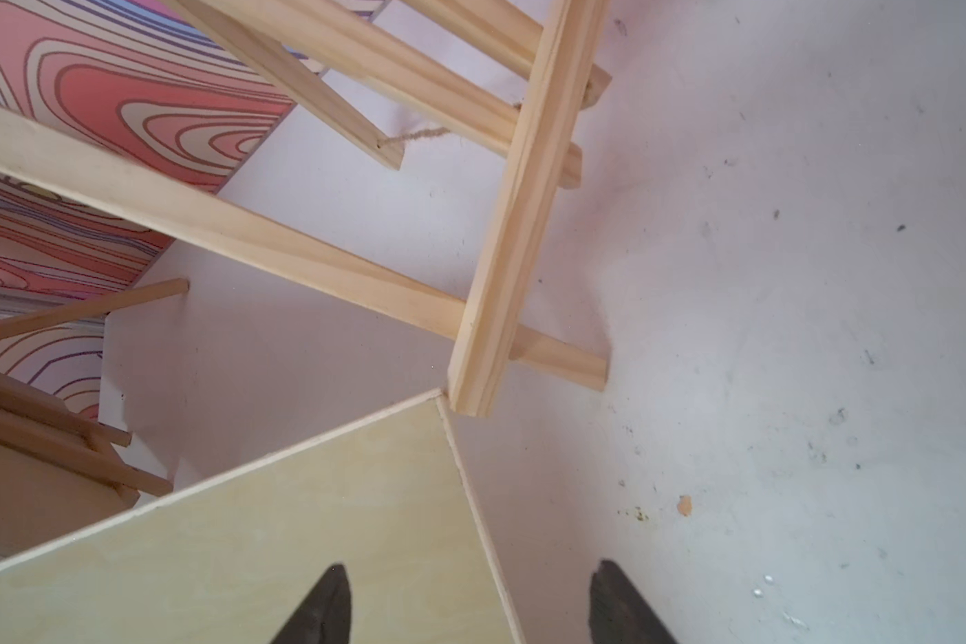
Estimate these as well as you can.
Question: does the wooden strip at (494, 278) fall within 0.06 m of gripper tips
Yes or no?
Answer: no

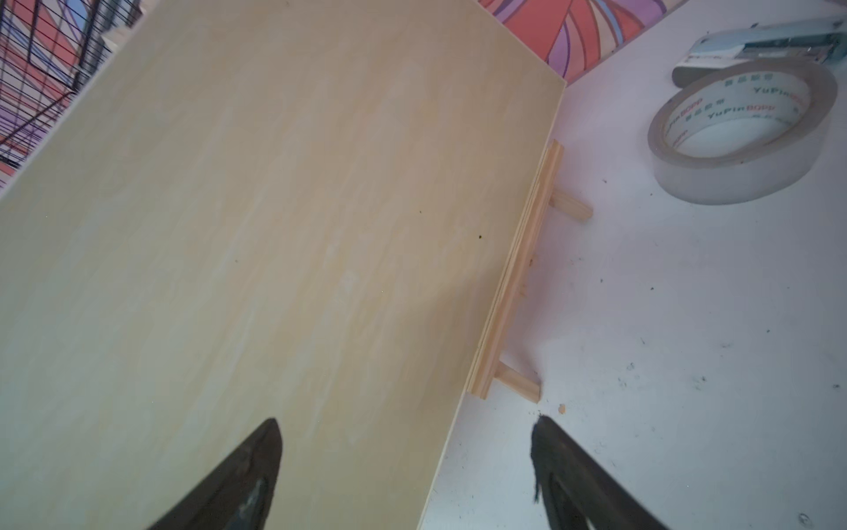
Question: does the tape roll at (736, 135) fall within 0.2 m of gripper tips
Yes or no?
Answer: no

